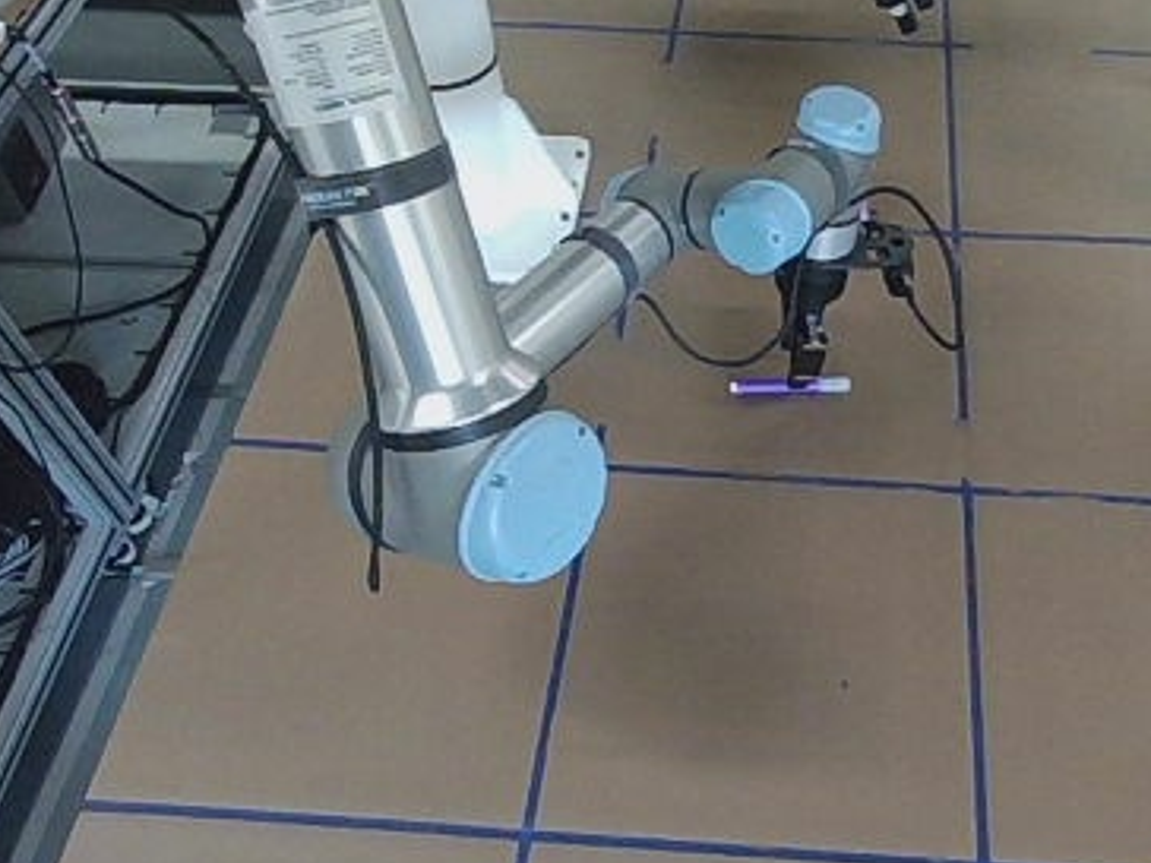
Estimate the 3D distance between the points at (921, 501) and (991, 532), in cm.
8.0
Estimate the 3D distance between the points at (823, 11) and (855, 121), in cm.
82.9
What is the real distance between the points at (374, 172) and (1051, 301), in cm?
93.9
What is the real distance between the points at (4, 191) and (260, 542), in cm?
184.6
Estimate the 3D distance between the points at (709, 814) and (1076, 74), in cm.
119.2
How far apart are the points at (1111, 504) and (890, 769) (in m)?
0.389
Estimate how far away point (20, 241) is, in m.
2.501
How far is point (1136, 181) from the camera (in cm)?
152.3
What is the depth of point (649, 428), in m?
1.294
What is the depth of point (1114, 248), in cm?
145.2
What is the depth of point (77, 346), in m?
2.294
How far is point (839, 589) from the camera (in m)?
1.165
